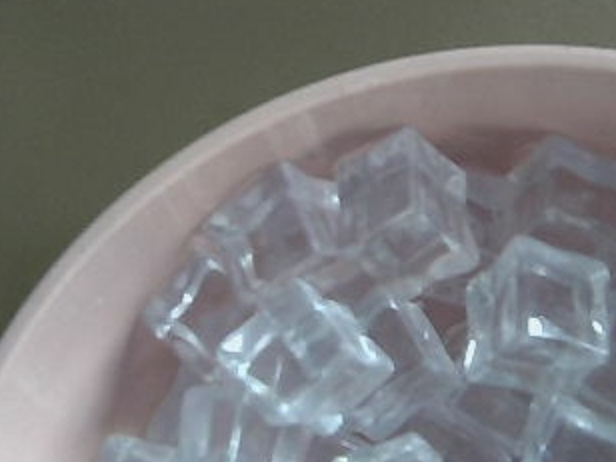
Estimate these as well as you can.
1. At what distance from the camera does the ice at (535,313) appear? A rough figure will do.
0.19 m
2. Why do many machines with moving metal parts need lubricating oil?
Oil reduces friction between the parts, so they wear more slowly and stay cooler.
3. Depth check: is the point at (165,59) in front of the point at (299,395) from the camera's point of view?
no
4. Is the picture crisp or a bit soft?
A bit soft
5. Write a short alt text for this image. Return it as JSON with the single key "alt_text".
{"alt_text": "Clear cubes piled inside a pale pink round container, seen from above."}
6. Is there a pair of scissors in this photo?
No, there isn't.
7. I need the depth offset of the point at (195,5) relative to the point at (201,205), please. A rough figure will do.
0.08 m
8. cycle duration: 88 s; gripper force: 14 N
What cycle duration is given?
88 s
